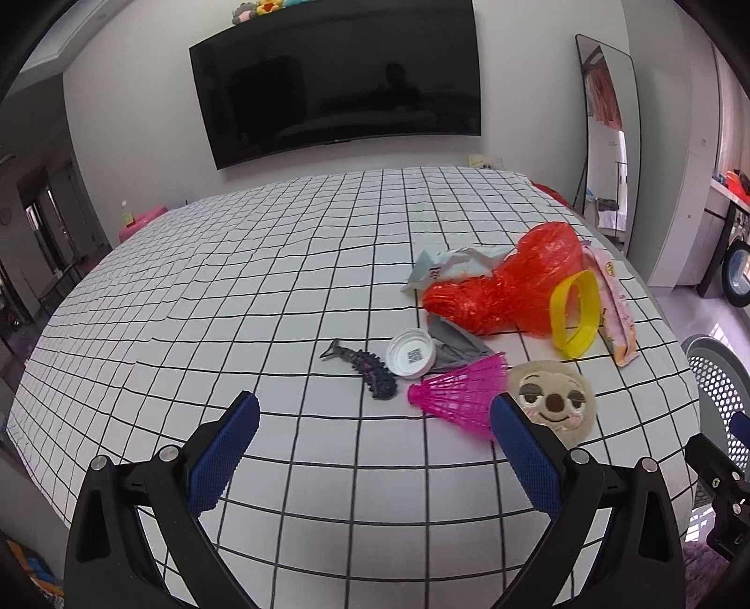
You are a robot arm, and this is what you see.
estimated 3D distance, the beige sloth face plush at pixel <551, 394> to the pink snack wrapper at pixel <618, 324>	0.134 meters
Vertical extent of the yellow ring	0.052 meters
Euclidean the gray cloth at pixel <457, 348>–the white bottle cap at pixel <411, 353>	0.037 meters
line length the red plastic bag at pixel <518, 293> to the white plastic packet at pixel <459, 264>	0.059 meters
